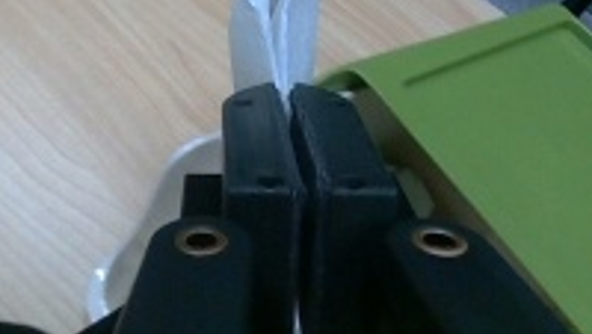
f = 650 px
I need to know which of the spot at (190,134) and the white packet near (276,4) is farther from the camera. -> The spot at (190,134).
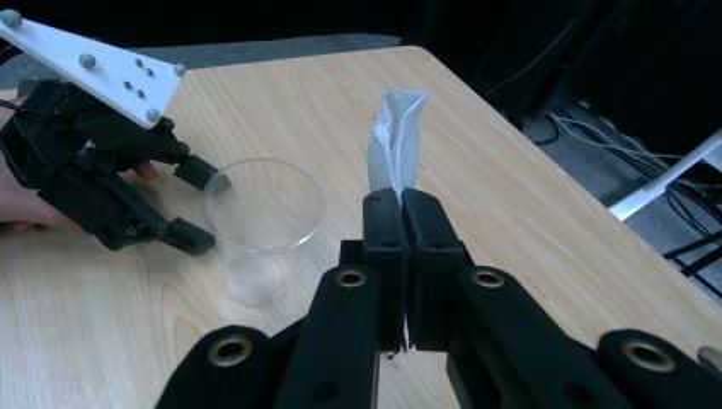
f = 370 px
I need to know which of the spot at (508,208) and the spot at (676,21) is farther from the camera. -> The spot at (676,21).
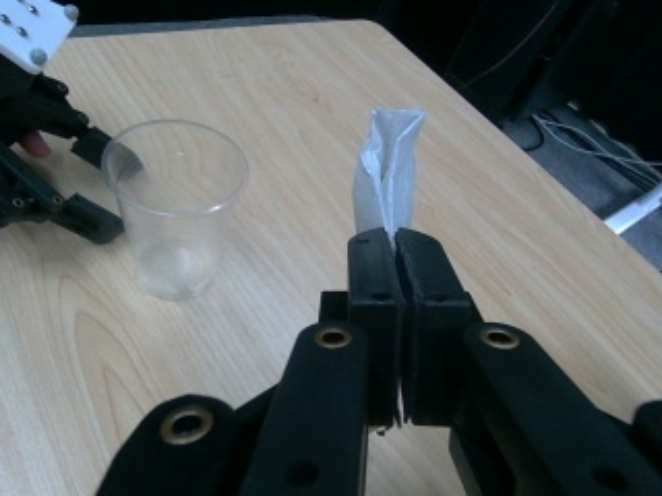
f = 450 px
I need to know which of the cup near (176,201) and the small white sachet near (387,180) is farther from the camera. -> The cup.
